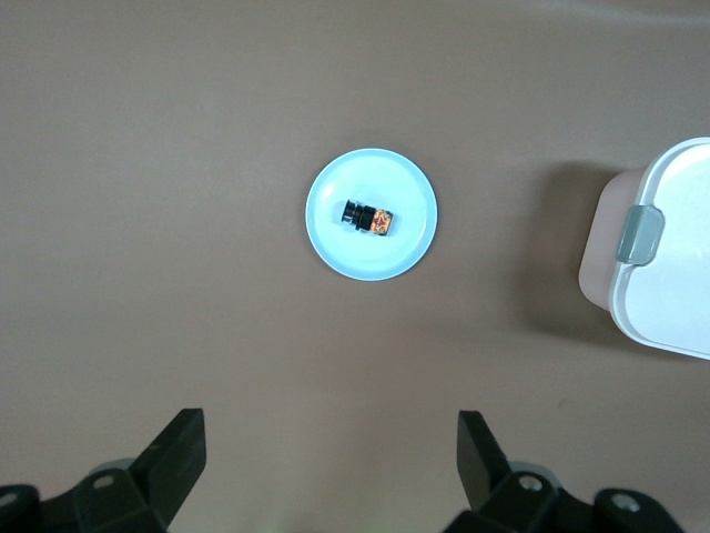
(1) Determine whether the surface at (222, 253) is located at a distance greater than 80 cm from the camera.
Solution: No
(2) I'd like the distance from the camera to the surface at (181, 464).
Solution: 13 cm
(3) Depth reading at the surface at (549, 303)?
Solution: 64 cm
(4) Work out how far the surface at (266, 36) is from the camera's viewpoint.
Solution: 59 cm
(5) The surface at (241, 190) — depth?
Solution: 62 cm
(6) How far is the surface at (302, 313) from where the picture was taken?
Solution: 65 cm
